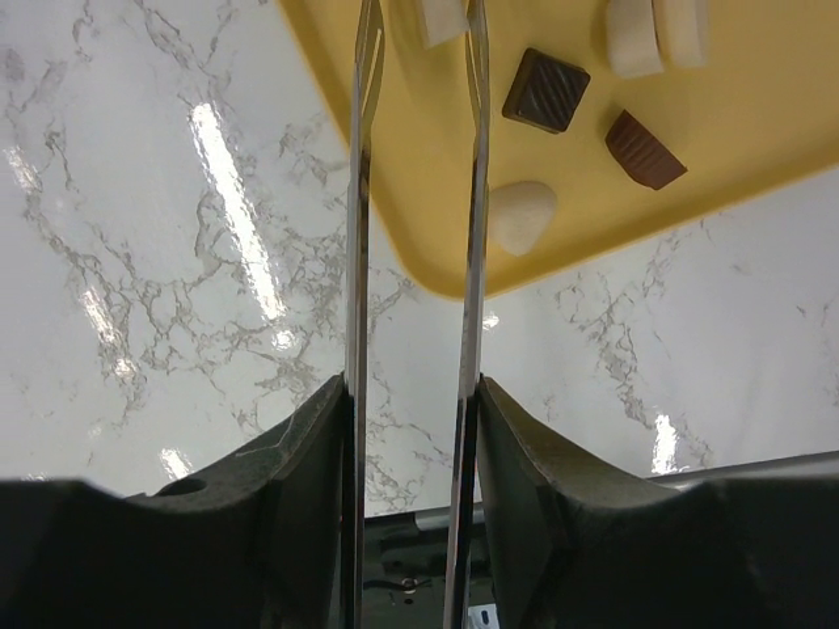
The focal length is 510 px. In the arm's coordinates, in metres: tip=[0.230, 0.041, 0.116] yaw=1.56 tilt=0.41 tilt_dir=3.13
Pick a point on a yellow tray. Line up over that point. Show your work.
Yellow tray: at (760, 92)
Where the gripper would land: (411, 270)
Gap right in the picture: about 0.146 m
Gap up in the picture: about 0.075 m
Picture right, in the arm's axes = (cos(yaw), sin(yaw)) = (cos(1.56), sin(1.56)) = (0.011, 1.000)
Picture up, in the arm's axes = (-sin(yaw), cos(yaw)) = (-1.000, 0.011)
Move = gap right * picture right + gap up * picture up = 0.146 * (0.011, 1.000) + 0.075 * (-1.000, 0.011) = (-0.073, 0.147) m
Goal = tip + move = (0.230, 0.041) + (-0.073, 0.147) = (0.157, 0.188) m
Distance to move = sqrt((-0.073)^2 + 0.147^2) = 0.164 m
Lined up before the move (within 0.02 m)? 0.164 >= 0.02, so no
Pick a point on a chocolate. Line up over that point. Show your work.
Chocolate: at (547, 91)
Where the gripper would land: (411, 270)
Gap right in the picture: about 0.053 m
Gap up in the picture: about 0.076 m
Picture right, in the arm's axes = (cos(yaw), sin(yaw)) = (cos(1.56), sin(1.56)) = (0.011, 1.000)
Picture up, in the arm's axes = (-sin(yaw), cos(yaw)) = (-1.000, 0.011)
Move = gap right * picture right + gap up * picture up = 0.053 * (0.011, 1.000) + 0.076 * (-1.000, 0.011) = (-0.075, 0.054) m
Goal = tip + move = (0.230, 0.041) + (-0.075, 0.054) = (0.155, 0.095) m
Distance to move = sqrt((-0.075)^2 + 0.054^2) = 0.092 m
Lined up before the move (within 0.02 m)? 0.092 >= 0.02, so no
